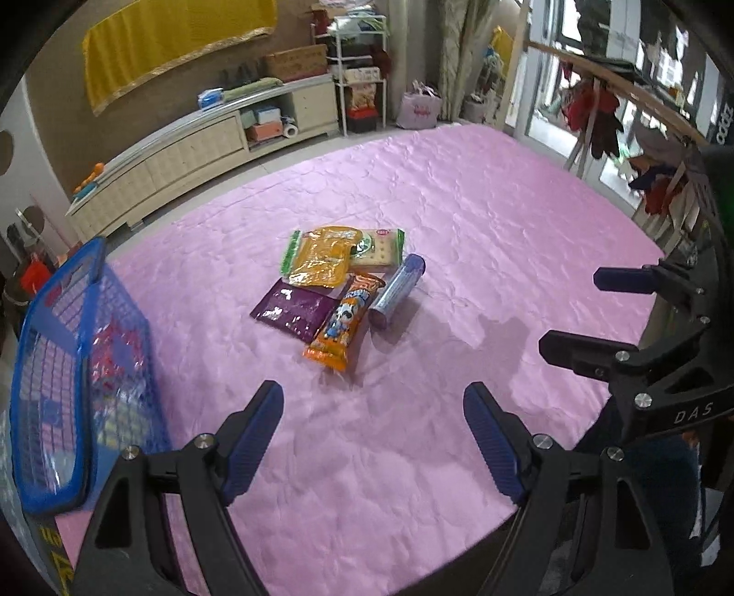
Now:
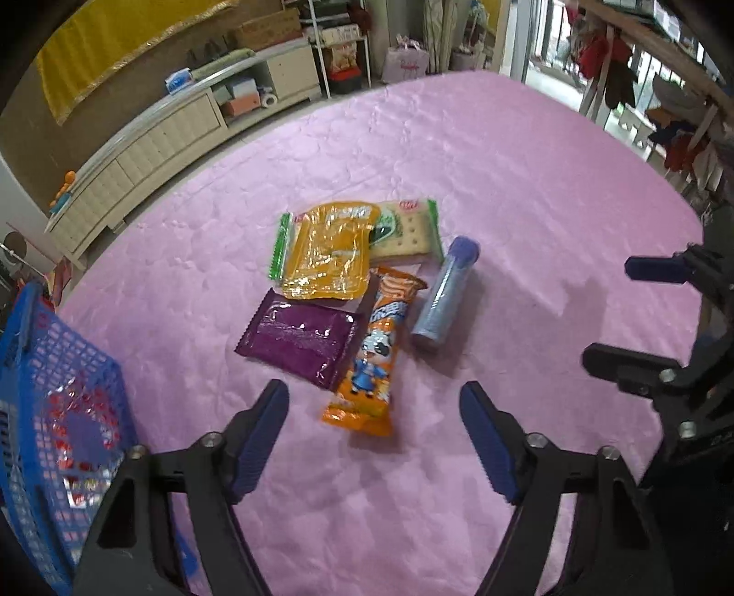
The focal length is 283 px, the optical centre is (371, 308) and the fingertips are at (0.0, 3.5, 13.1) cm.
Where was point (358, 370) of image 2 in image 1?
[330, 325]
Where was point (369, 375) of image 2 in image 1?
[336, 328]
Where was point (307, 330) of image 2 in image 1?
[301, 306]
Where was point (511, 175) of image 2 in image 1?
[471, 215]
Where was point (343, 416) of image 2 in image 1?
[316, 353]
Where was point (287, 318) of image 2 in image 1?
[289, 298]
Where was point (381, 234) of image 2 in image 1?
[360, 250]
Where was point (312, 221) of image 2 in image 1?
[314, 237]
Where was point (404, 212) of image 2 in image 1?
[378, 236]
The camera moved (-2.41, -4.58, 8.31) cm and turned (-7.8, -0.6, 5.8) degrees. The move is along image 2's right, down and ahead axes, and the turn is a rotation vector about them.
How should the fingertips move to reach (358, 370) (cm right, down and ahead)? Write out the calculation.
In image 1: (330, 325)
Lens distortion: small
With the camera's turn undone = (330, 325) rotated by (7.8, 0.6, -5.8) degrees = (333, 290)
Shift in y = 290 - 370 = -80 px
Pixels from centre = 290 - 308 = -18 px
Depth = (focal length × move down - pixels from centre × move ahead) / shift = (283 × (-4.58) - (-18) × 8.31) / (-80) = (-1296.14 - (-149.58)) / (-80) = -1146.56 / (-80) = 14.3 cm
Right of the camera = (x - centre x) × depth / focal length = (358 - 371) × 14.3 / 283 = -0.7 cm
Down from the camera = (y - centre y) × depth / focal length = (370 - 308) × 14.3 / 283 = 3.1 cm
Offset = (right, down, depth) - fingertips = (-0.7, 3.1, 14.3) - (0.0, 3.5, 13.1) = (-0.7, -0.4, 1.2) cm
Is that point where the fingertips would close? maybe
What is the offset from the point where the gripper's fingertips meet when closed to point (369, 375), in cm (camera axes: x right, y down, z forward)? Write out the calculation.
In image 1: (336, 328)
Lens distortion: small
With the camera's turn undone = (336, 328) rotated by (7.8, 0.6, -5.8) degrees = (339, 293)
Shift in y = 293 - 375 = -82 px
Pixels from centre = 293 - 308 = -15 px
Depth = (focal length × move down - pixels from centre × move ahead) / shift = (283 × (-4.58) - (-15) × 8.31) / (-82) = (-1296.14 - (-124.65)) / (-82) = -1171.49 / (-82) = 14.3 cm
Right of the camera = (x - centre x) × depth / focal length = (369 - 371) × 14.3 / 283 = -0.1 cm
Down from the camera = (y - centre y) × depth / focal length = (375 - 308) × 14.3 / 283 = 3.4 cm
Offset = (right, down, depth) - fingertips = (-0.1, 3.4, 14.3) - (0.0, 3.5, 13.1) = (-0.1, -0.1, 1.2) cm
Is that point where the fingertips would close? maybe
